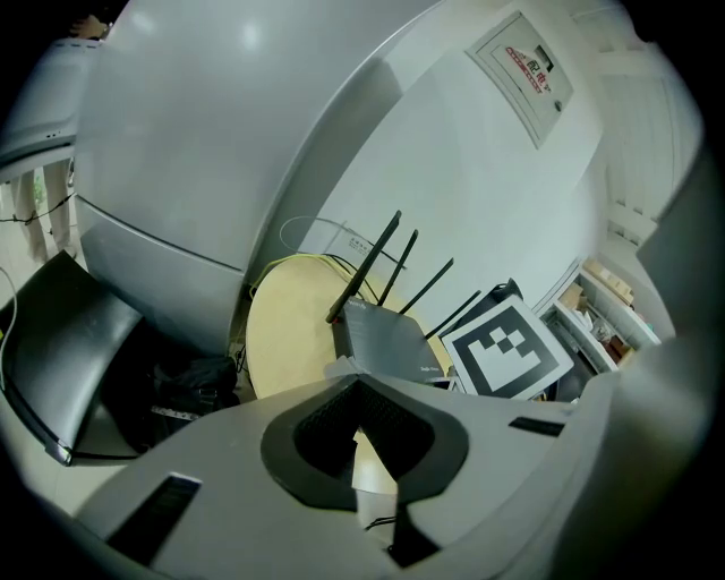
point (363, 161) depth value: 18.4 inches
depth order point (340, 386) vs point (239, 173) - farther: point (239, 173)
depth at point (335, 230): 23.3 inches
point (406, 366) depth (from camera): 11.3 inches
point (340, 386)–point (412, 159) distance: 25.1 inches
front-most of point (451, 282), point (412, 159): point (412, 159)
